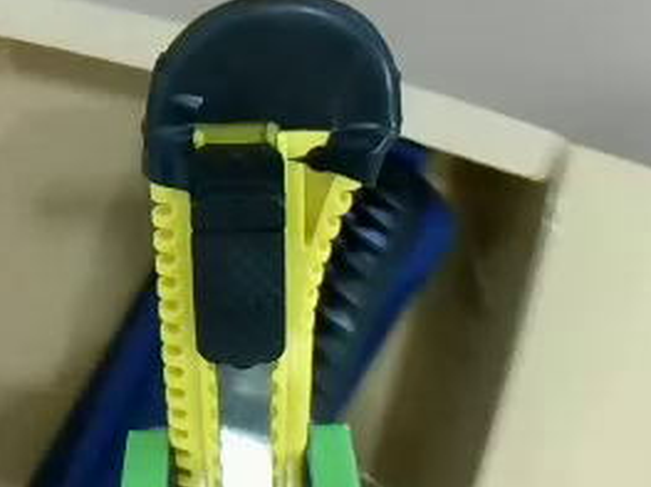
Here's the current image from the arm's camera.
is there a knife here
(Y/N) Answer: Y
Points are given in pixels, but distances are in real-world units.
What's the spatial distance between pixel (199, 156) and pixel (444, 211)? Answer: 16.1 centimetres
Along the viewing direction, how far away is pixel (248, 433)? Answer: 13.2 centimetres
